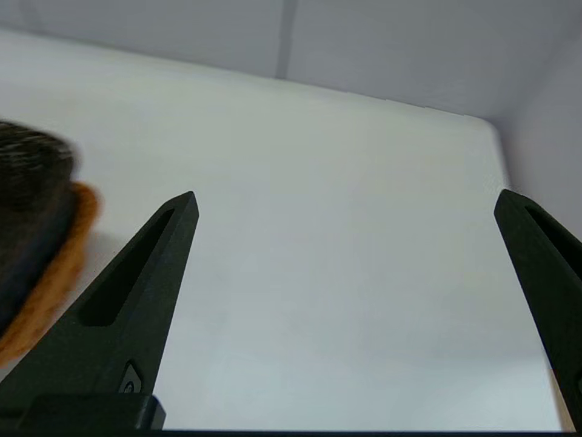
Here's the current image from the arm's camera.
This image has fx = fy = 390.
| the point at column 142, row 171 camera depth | 0.516 m |
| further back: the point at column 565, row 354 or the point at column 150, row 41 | the point at column 150, row 41 |
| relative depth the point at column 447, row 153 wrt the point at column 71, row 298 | 0.174 m |
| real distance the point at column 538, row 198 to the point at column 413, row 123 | 0.219 m |
